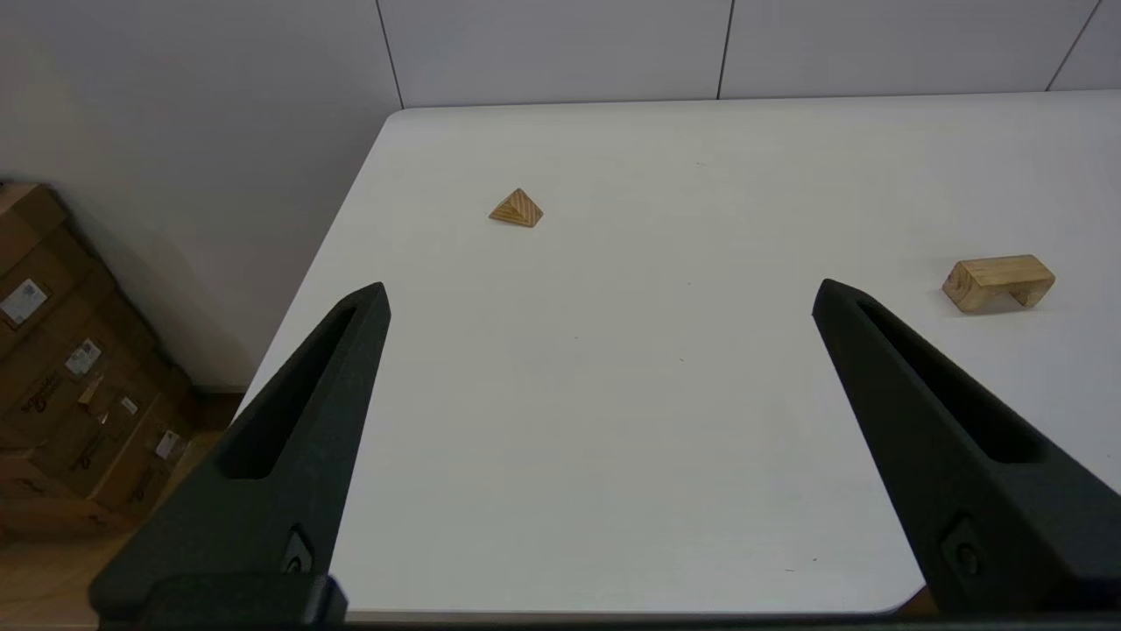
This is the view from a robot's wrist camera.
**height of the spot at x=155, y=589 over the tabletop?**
0.261 metres

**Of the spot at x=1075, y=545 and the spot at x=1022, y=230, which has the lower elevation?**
the spot at x=1022, y=230

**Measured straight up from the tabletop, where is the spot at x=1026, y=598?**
0.248 metres

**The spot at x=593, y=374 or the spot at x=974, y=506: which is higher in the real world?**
the spot at x=974, y=506

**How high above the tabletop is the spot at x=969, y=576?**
0.239 metres

